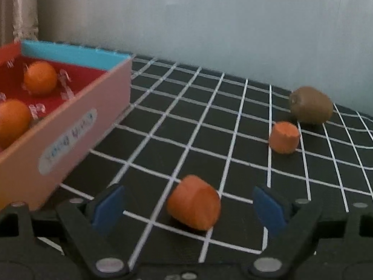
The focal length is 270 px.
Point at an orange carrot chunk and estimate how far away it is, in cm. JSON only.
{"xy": [193, 207], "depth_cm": 15.8}
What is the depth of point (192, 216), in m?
0.159
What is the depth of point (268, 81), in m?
0.447
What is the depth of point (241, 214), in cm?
18.6
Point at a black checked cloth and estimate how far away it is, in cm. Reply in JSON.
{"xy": [358, 185], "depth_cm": 23.1}
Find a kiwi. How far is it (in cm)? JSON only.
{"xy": [310, 104], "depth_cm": 30.0}
